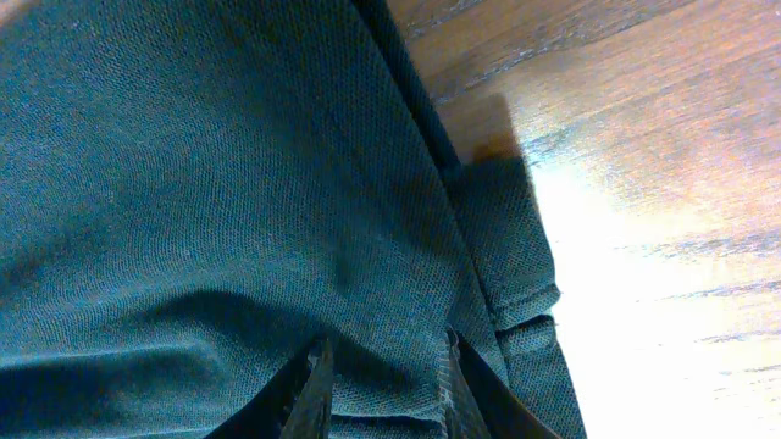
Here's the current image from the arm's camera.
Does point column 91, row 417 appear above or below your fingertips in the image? Below.
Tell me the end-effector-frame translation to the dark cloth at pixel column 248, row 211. Left 3 cm, up 3 cm, forward 2 cm.
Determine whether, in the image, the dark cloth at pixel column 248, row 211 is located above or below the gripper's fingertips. Above.
